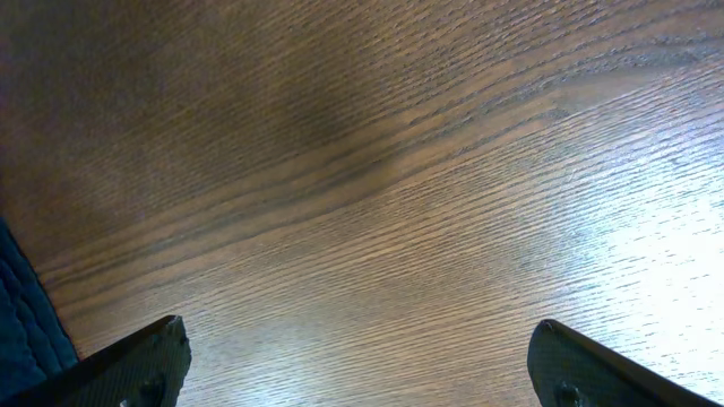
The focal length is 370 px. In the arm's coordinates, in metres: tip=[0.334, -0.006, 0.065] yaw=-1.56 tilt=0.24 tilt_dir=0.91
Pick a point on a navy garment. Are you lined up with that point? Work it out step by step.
Navy garment: at (20, 311)
Going straight down, the gripper lands at: (391, 231)
Error right in the picture ≈ -0.231 m
Error up in the picture ≈ -0.070 m
Picture right, in the arm's axes = (cos(yaw), sin(yaw)) = (cos(-1.56), sin(-1.56)) = (0.011, -1.000)
Picture up, in the arm's axes = (-sin(yaw), cos(yaw)) = (1.000, 0.011)
Move = error right · picture right + error up · picture up = -0.231 · (0.011, -1.000) + (-0.070) · (1.000, 0.011) = (-0.073, 0.230) m
Goal = tip + move = (0.334, -0.006) + (-0.073, 0.230) = (0.261, 0.224) m
Length of the move = √((-0.073)² + 0.230²) = 0.241 m
Lined up (within 0.02 m)? 0.241 ≥ 0.02, so no
